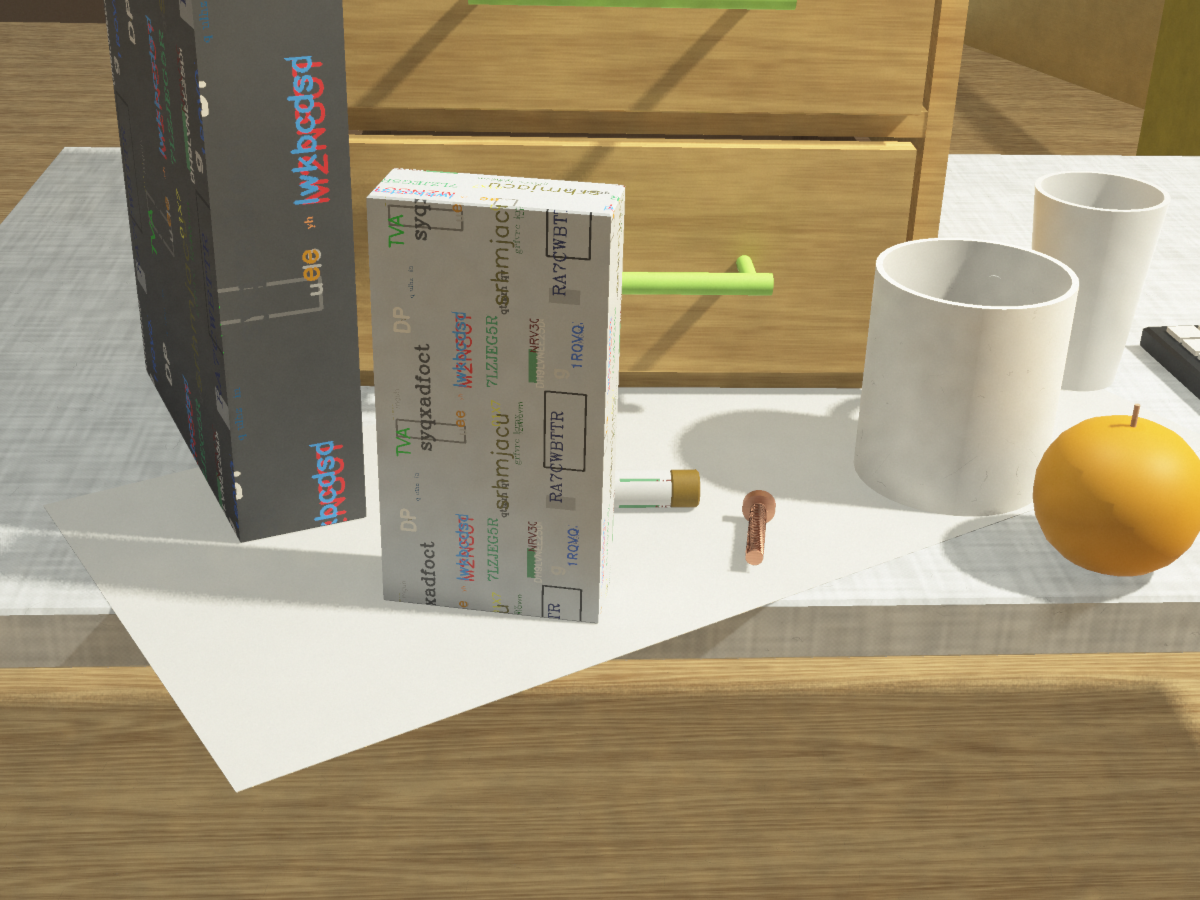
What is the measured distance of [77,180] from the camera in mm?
1139

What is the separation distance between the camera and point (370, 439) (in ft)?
2.578

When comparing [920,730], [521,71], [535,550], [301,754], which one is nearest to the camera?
[301,754]

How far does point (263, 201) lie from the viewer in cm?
63.1

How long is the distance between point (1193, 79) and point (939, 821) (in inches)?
79.06

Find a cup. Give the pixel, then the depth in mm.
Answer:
(1099,260), 817 mm

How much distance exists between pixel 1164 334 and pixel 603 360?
1.465 ft

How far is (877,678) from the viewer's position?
1970mm

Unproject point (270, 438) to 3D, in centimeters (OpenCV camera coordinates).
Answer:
(-14.2, -0.5, 67.7)

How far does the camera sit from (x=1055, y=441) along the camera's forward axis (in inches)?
26.98

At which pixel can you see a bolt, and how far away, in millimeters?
(757, 518), 703 millimeters

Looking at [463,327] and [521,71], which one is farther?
[521,71]

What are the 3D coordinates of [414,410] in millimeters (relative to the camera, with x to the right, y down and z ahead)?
(-72, -15, 612)

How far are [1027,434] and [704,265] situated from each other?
18.7cm

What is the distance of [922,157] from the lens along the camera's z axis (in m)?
0.798

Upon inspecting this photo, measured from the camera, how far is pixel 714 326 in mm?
822

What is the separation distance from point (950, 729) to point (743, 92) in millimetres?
1273

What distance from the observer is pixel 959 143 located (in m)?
4.110

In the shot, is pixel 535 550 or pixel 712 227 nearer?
pixel 535 550
